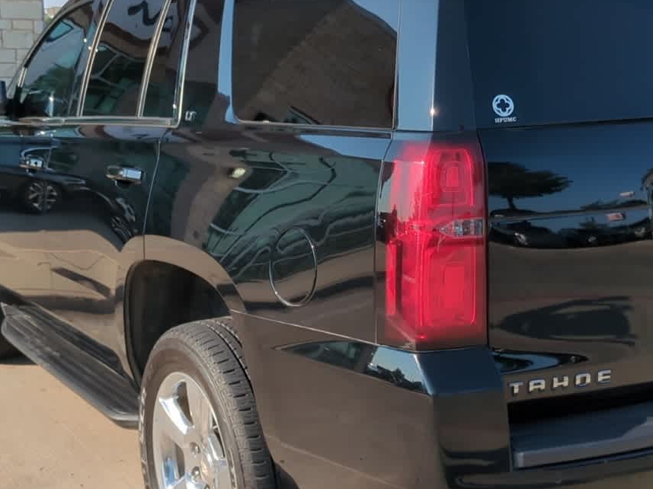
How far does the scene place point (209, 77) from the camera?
3.13 metres

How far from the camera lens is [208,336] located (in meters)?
2.93

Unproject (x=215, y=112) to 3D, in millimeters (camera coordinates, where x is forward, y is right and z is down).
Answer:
(3062, -325, -387)

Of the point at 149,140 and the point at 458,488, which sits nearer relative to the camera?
the point at 458,488

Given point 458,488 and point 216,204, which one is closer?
point 458,488

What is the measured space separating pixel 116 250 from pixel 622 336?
179 centimetres

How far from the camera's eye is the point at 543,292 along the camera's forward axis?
231 cm

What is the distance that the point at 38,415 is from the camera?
4.89 m

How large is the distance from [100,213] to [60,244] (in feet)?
1.55

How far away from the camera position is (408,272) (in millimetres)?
2271

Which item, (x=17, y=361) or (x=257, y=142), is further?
(x=17, y=361)

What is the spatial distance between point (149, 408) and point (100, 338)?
0.71 meters

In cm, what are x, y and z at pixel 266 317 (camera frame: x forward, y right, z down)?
(264, -15, 18)

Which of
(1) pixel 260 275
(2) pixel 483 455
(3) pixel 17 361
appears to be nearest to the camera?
(2) pixel 483 455

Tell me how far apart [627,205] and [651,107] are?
27 centimetres

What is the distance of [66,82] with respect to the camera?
427cm

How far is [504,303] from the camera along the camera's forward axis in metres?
2.28

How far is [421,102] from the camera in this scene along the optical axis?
7.56 feet

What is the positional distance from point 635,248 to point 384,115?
2.11 feet

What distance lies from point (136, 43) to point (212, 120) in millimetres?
804

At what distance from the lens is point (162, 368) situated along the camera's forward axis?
315cm

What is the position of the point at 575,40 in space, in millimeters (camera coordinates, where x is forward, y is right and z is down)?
(2438, 581, -476)

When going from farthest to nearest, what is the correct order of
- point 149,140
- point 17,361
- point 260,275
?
1. point 17,361
2. point 149,140
3. point 260,275
